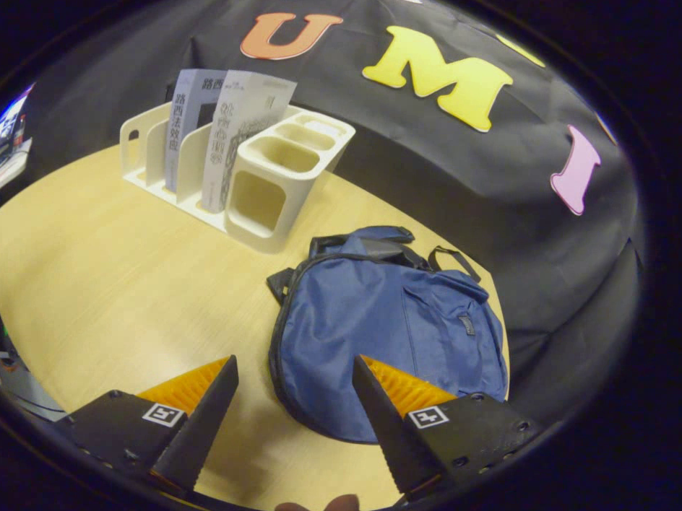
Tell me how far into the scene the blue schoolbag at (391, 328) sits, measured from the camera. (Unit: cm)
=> The blue schoolbag at (391, 328) sits 30.4 cm from the camera.
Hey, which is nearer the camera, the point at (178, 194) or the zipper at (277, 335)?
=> Comparing the point at (178, 194) and the zipper at (277, 335), the smaller distance from the camera belongs to the zipper at (277, 335).
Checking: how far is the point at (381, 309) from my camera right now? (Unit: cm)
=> Seen from the camera, the point at (381, 309) lies at a depth of 32.3 cm.
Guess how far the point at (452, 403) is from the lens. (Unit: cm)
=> The distance from the camera to the point at (452, 403) is 7.2 cm.
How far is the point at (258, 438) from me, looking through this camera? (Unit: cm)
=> The camera is separated from the point at (258, 438) by 16.2 cm.
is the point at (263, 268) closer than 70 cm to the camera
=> Yes
